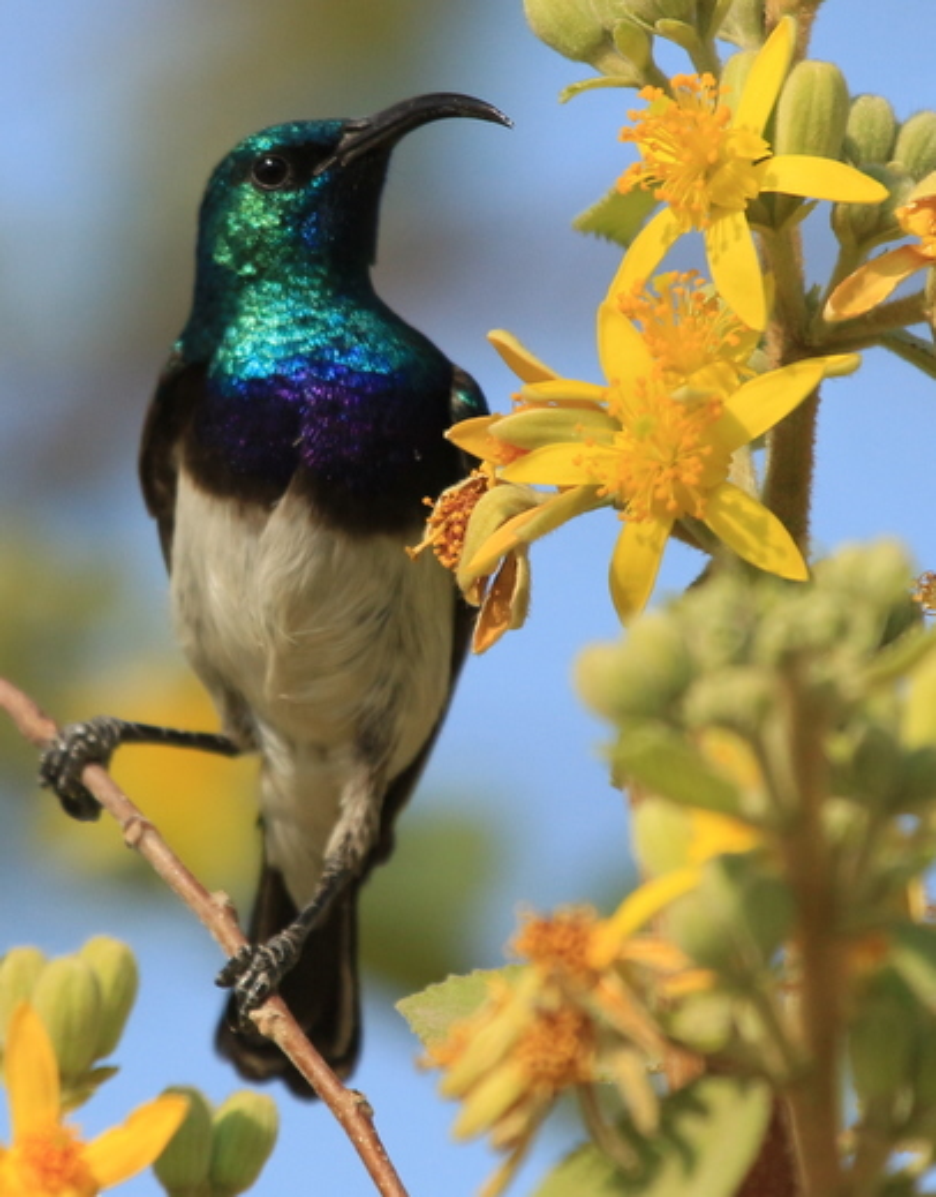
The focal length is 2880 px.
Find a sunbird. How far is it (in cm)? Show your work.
Position in the image: (303, 550)
Endpoints: (296, 1089), (310, 121)
Span in pixels = sqrt((310 - 296)**2 + (1089 - 121)**2) = 968 px
True span ~ 9.8 cm
Distance = focal length * true span / span in pixels = 2880 * 9.8 / 968 = 29.2 cm
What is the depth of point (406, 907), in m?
0.296
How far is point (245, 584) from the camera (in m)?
0.284
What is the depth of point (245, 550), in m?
0.282
